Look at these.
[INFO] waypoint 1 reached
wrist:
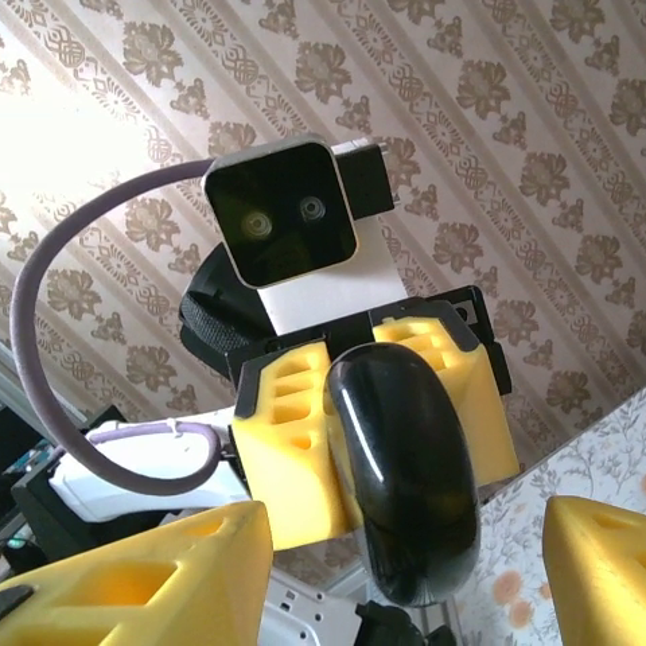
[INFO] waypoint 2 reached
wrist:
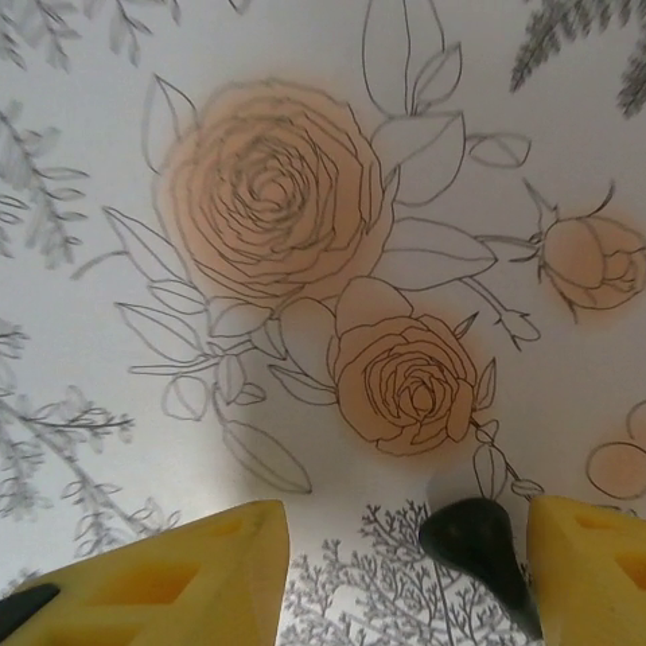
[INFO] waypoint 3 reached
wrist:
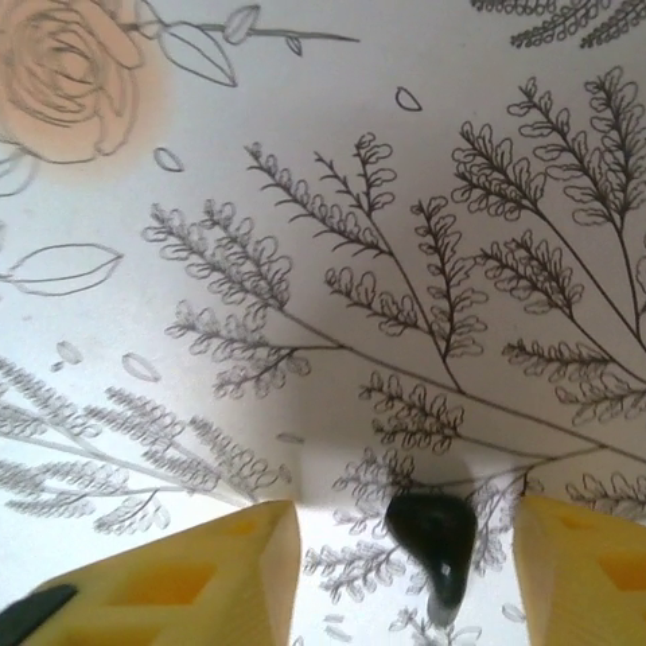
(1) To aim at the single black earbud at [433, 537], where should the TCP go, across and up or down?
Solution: Roughly 0.5 cm to the right and 0.3 cm down.
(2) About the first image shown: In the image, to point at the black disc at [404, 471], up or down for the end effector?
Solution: Up, in its own frame.
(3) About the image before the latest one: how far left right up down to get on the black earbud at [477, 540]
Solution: The offset is 1.2 cm to the right and 0.1 cm down.
